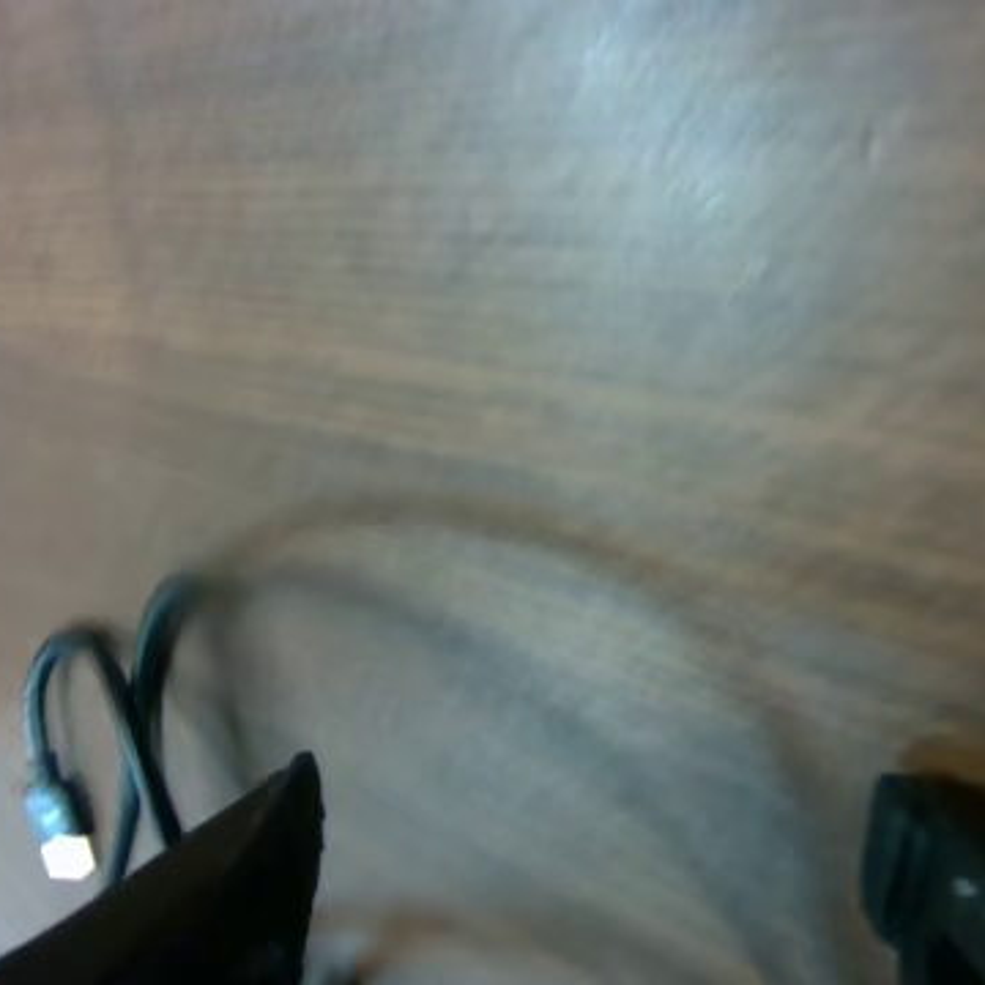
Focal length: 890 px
Input: After a 5 cm push forward along its pointing axis, is the end effector still shy of the silver-tipped plug at <64, 838>? Return JSON.
Output: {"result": true}
Input: The silver-tipped plug at <64, 838>: how far above or below the gripper axis, as the wrist camera sees it? Report lengths in centimetres. Return JSON. Count down as positive.
Output: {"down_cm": 13.1}
Input: Compared with the jaws, is the silver-tipped plug at <64, 838> on the left or the right? Return JSON.
Output: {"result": "left"}
